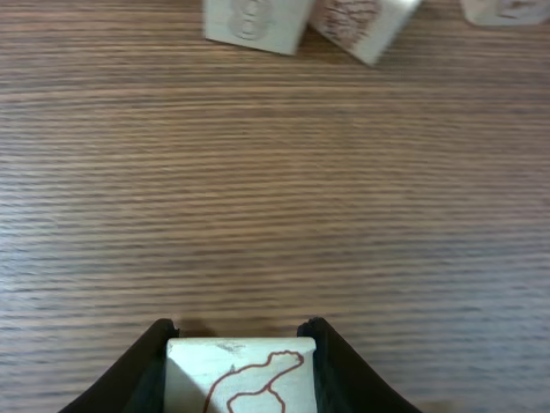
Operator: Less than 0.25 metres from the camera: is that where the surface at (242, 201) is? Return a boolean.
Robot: true
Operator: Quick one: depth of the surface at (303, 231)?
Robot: The range from the camera to the surface at (303, 231) is 0.116 metres.
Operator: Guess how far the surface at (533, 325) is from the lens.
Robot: The camera's distance to the surface at (533, 325) comes out to 0.122 metres.
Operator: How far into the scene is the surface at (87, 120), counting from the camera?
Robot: From where the picture was taken, the surface at (87, 120) is about 0.113 metres away.
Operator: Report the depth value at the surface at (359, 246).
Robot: The image puts the surface at (359, 246) at a depth of 0.118 metres.
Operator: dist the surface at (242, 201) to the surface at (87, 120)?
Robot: The vector from the surface at (242, 201) to the surface at (87, 120) has a length of 0.055 metres.
